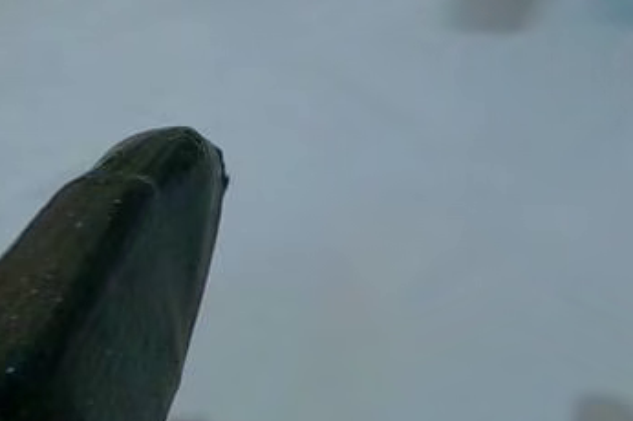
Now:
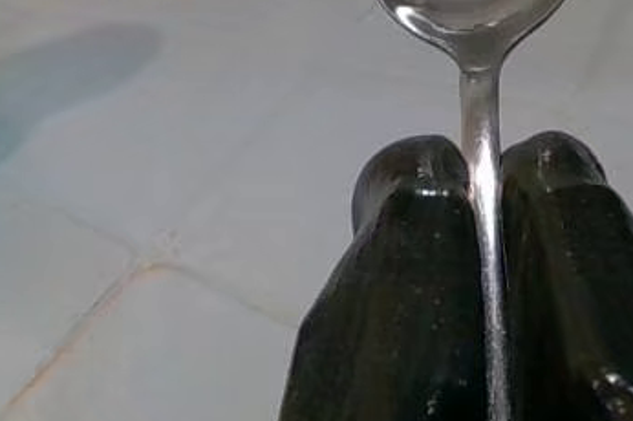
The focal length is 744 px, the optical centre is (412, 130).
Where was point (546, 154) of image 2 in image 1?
on the gripper
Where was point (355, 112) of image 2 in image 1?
out of view
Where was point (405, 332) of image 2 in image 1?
on the gripper
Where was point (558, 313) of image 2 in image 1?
on the gripper
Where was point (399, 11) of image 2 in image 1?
out of view
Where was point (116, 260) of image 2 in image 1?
out of view
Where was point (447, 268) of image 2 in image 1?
on the gripper
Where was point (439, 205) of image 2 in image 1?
on the gripper
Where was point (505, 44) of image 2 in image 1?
out of view
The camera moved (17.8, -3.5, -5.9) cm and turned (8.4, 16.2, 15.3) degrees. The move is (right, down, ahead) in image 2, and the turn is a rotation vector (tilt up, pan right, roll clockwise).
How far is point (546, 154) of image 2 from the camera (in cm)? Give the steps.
In image 1: it moves with the camera, so can't triangulate
Estimated depth ≈ 9.3 cm
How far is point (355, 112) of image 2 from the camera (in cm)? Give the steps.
In image 1: out of view, so can't triangulate
Estimated depth ≈ 26.9 cm
